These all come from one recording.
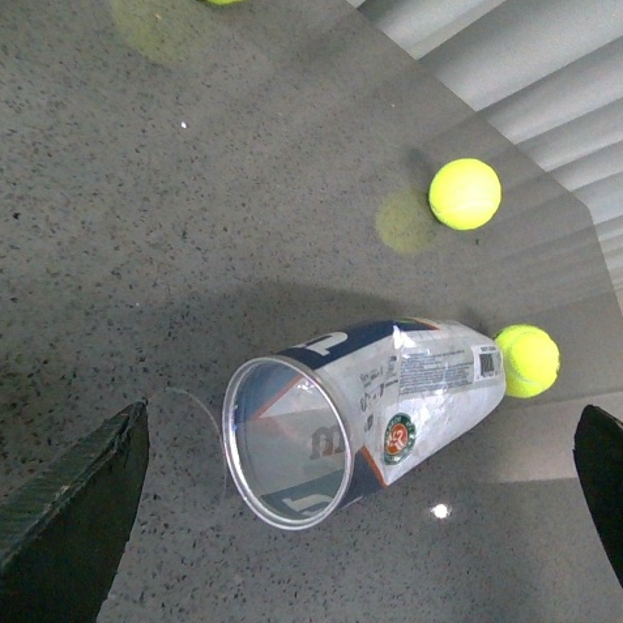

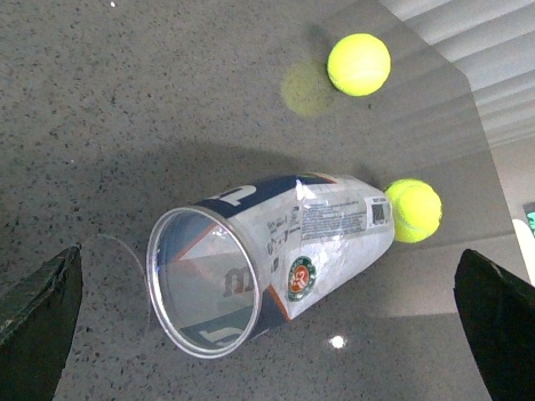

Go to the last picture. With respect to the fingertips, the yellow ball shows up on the right side of the frame.
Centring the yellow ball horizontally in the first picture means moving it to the left.
